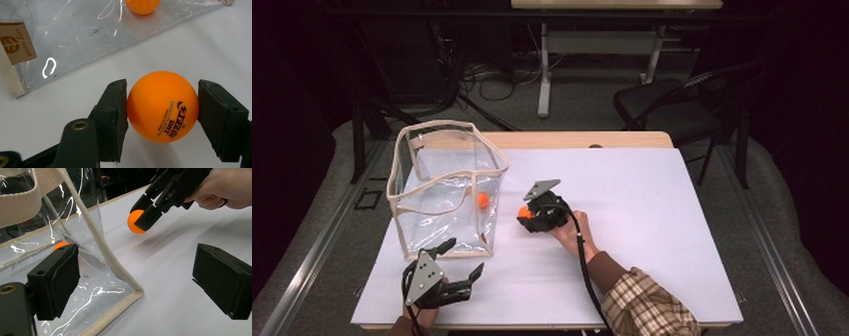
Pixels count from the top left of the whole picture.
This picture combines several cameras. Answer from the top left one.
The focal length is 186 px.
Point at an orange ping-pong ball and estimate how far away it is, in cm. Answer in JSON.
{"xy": [163, 105], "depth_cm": 7.4}
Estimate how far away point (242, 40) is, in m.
0.194
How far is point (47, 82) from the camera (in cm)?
15.9
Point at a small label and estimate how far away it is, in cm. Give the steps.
Location: (13, 42)
Edges: (8, 22), (23, 61)
Size in the image = sqrt((23 - 8)^2 + (61 - 22)^2) = 42 px
True size: about 3.1 cm
Distance from the camera = focal length * true size / size in the image = 186 * 3.1 / 42 = 13.7 cm
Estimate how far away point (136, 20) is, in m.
0.202
